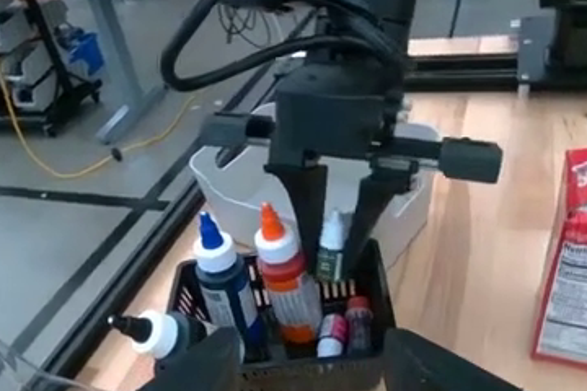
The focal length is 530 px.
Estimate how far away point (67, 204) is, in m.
2.331
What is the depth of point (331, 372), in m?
0.343
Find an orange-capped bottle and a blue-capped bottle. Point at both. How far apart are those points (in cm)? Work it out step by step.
Orange-capped bottle: at (292, 289), depth ~ 35.8 cm
Blue-capped bottle: at (227, 294), depth ~ 36.0 cm
Offset in the image plane ~ 4.4 cm
Depth offset = 36.0 - 35.8 = 0.2 cm
Distance = sqrt(offset in the image plane**2 + depth offset**2) = sqrt(4.4**2 + 0.2**2) = 4.4 cm
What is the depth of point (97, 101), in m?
3.160
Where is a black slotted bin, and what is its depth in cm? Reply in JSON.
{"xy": [286, 372], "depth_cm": 34.3}
